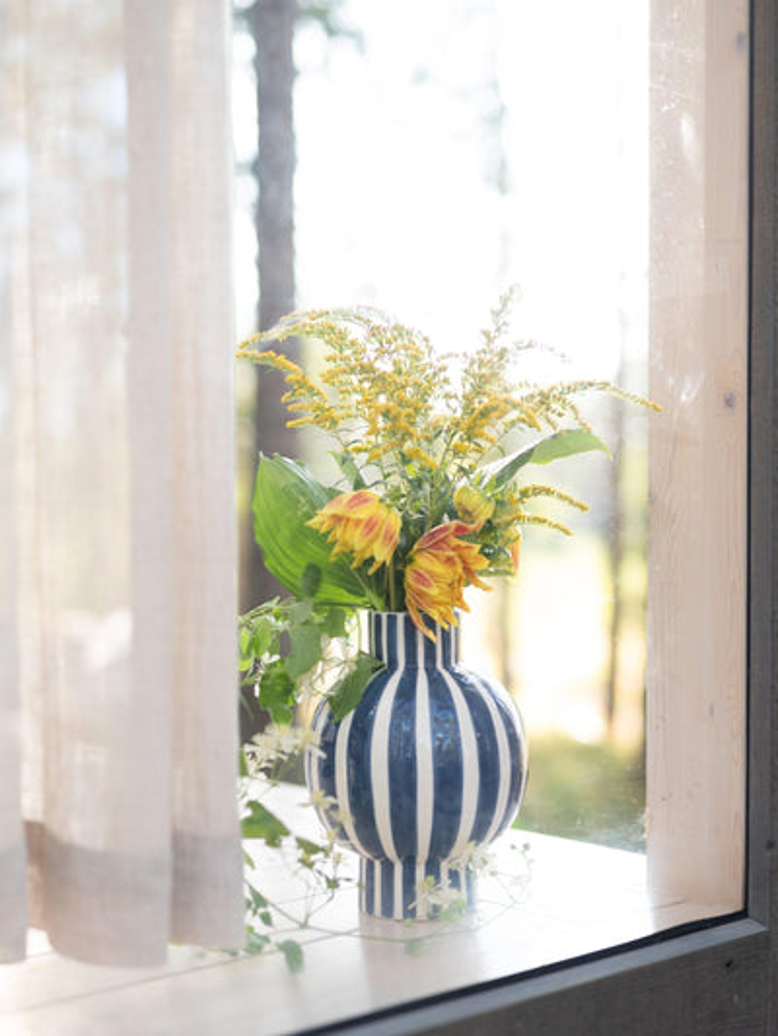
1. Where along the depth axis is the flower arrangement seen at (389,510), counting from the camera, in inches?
Somewhere near 53.9 inches.
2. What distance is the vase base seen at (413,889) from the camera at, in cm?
Somewhere near 140.8 centimetres.
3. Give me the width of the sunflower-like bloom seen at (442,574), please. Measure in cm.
It's about 6.5 centimetres across.
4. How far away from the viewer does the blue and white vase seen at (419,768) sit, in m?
Maybe 1.375 metres.
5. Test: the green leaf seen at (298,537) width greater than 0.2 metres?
no
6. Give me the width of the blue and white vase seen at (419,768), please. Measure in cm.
It's about 17.2 centimetres across.
